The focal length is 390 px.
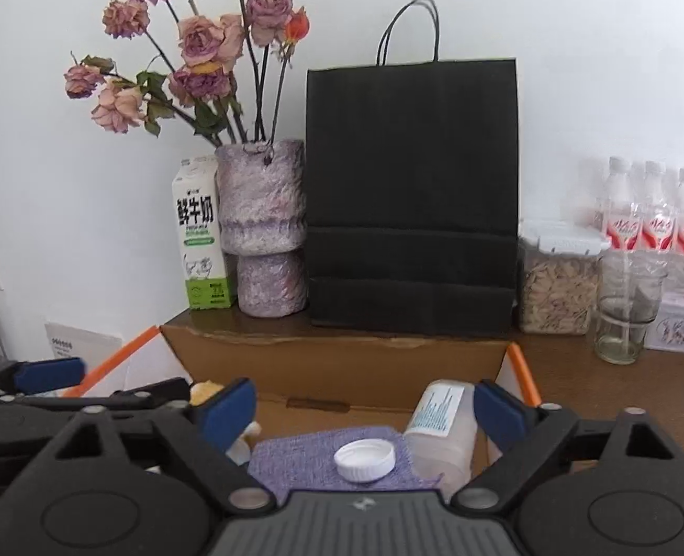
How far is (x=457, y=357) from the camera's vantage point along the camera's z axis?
0.294 meters

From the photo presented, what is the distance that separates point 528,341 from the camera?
1.384 ft

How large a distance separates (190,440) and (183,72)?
0.415 meters

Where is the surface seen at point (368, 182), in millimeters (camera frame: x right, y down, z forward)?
(30, -111, 448)

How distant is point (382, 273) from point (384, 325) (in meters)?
0.068

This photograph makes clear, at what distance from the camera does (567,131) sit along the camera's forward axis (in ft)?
1.446

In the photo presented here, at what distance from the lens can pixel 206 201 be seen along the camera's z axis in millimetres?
539

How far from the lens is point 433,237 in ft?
1.438

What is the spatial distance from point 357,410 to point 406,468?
161 millimetres

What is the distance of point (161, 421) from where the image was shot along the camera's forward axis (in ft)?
0.260

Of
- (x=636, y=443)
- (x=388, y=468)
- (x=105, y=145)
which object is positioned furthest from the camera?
(x=105, y=145)

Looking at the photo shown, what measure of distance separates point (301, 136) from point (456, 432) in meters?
0.486

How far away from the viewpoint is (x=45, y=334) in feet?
3.268

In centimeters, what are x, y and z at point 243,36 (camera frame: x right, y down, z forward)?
(-11.6, -27.4, 37.3)

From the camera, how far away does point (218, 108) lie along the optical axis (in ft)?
1.416

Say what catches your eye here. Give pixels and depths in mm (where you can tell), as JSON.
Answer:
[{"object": "purple cloth", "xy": [302, 457], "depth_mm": 212}, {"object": "glass", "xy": [623, 317]}, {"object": "box", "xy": [333, 364], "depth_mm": 322}, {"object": "white cap", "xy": [365, 459], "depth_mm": 166}, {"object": "clear plastic bottle", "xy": [443, 429]}]

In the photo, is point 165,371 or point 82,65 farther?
point 82,65

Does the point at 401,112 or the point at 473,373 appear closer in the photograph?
the point at 473,373
